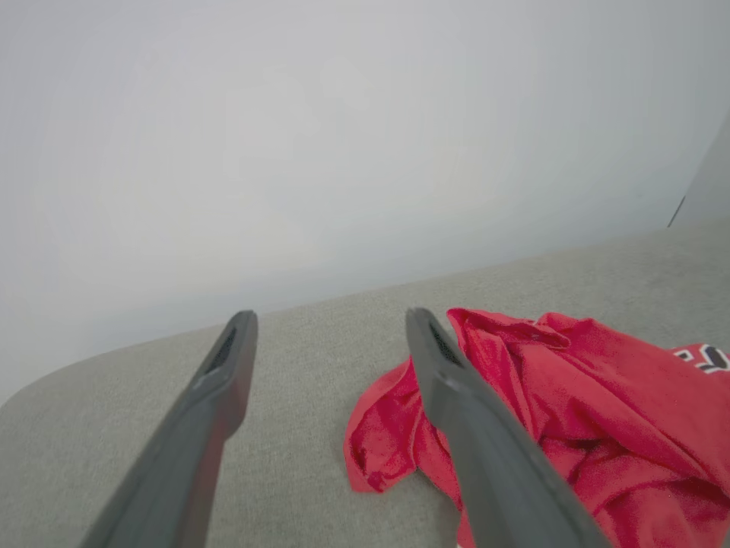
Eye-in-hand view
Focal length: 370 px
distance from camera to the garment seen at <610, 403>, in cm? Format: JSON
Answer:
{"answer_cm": 21.7}
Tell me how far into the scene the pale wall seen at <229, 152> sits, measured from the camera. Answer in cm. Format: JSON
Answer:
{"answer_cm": 39.4}
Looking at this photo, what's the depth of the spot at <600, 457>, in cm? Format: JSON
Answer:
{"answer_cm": 22.4}
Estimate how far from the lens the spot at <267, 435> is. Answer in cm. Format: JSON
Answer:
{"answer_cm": 28.2}
